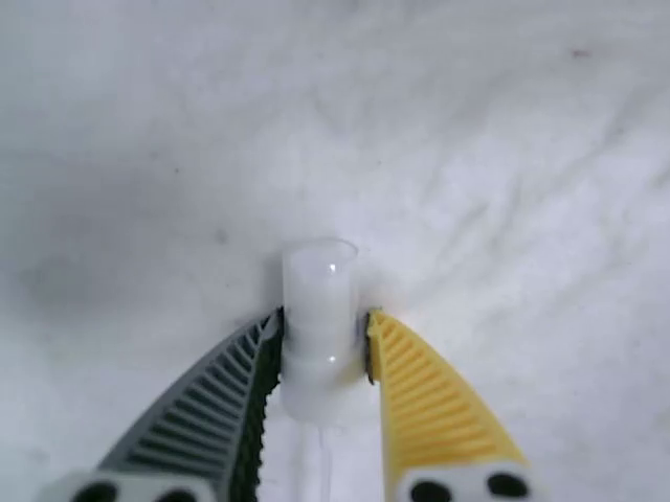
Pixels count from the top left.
> I need the depth offset of the thin dip tube at <315, 472> relative to pixel <610, 150>, please. I need it in meters. Tell me briefly.
0.03 m, approximately.
> Report the point-to-point distance between pixel <123, 198> and the thin dip tube at <315, 472>. I need it in meters. Tell me briefly.
0.10 m
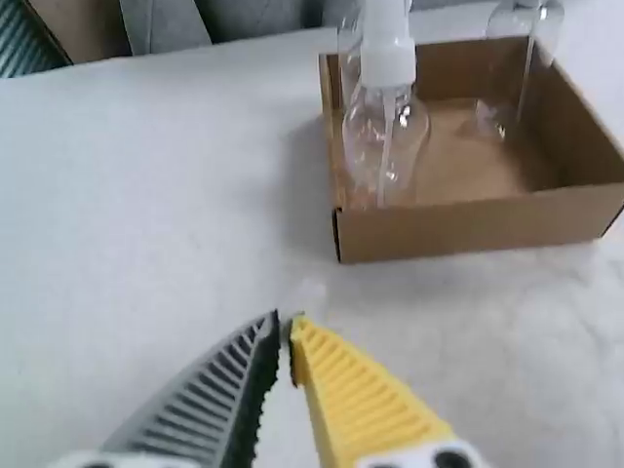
> I need the depth offset of the table at <147, 195> relative to pixel <197, 346>, please. I need it in meters. Tell me briefly.
0.08 m, approximately.
> Report the point-to-point distance between the box at <468, 219> and the table at <147, 195>. I need it in meters. Tell me briefly.
0.23 m
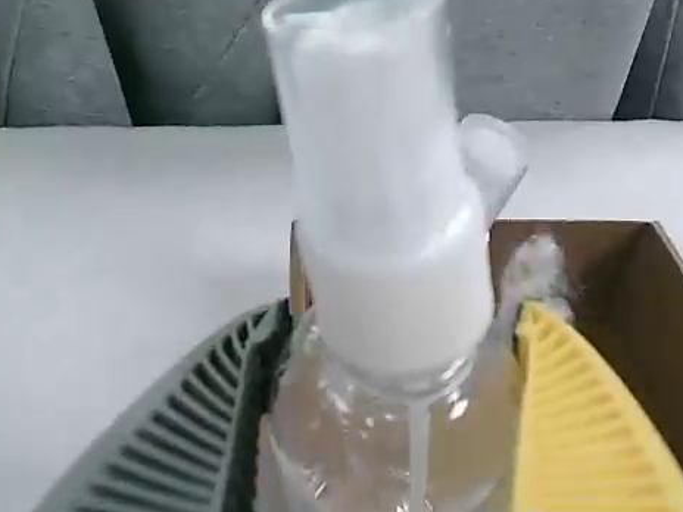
> I need the depth offset of pixel <246, 102> relative to pixel <147, 496>, please. I need it in meters. Tell me briefly.
0.31 m, approximately.
> Report the point-to-point distance between pixel <147, 496> and pixel <81, 399>. I need it in meters. Tell me briefly.
0.21 m
